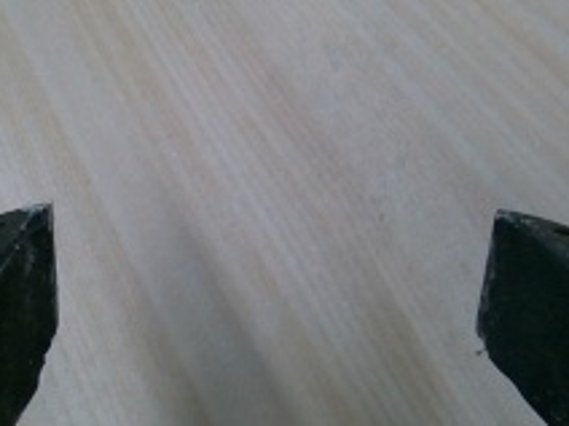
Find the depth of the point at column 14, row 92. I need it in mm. 154
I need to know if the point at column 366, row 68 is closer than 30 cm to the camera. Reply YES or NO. YES.
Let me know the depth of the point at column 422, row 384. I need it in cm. 13.1
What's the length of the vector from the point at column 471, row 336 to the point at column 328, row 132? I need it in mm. 57
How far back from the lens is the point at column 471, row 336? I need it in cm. 13.3
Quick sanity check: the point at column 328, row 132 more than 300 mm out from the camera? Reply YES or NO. NO.
